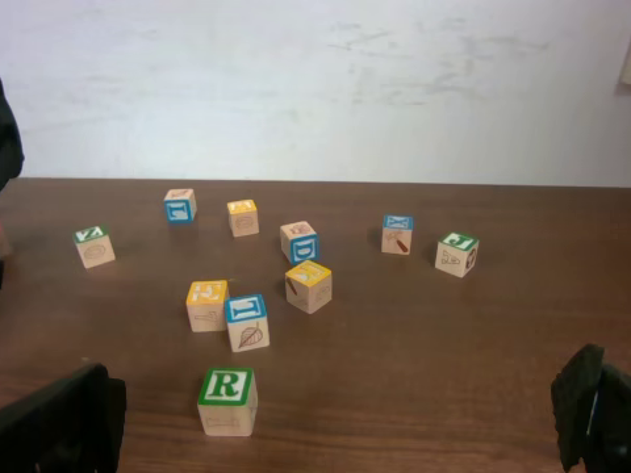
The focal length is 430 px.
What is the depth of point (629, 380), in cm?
7.8
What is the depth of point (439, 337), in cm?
34.5
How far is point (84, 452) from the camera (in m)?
0.081
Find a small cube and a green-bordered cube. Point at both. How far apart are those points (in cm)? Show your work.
Small cube: pixel (458, 245), depth ≈ 41.3 cm
Green-bordered cube: pixel (92, 241), depth ≈ 43.4 cm
Offset across the image ≈ 36.6 cm
Depth offset = 43.4 - 41.3 = 2.1 cm
Straight-line distance = sqrt(offset across the image^2 + depth offset^2) = sqrt(36.6^2 + 2.1^2) = 36.7 cm
